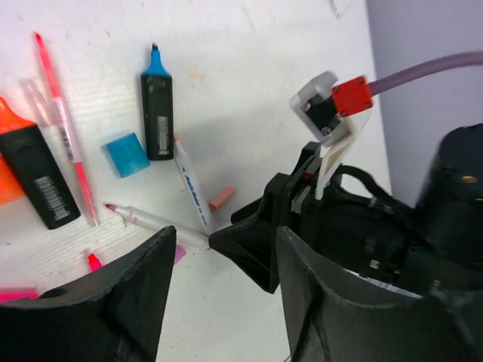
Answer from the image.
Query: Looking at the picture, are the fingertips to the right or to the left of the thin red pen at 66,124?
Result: right
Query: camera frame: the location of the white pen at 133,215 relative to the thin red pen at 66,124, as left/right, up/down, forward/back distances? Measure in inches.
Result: right: 1.4 / down: 2.8 / forward: 1.5
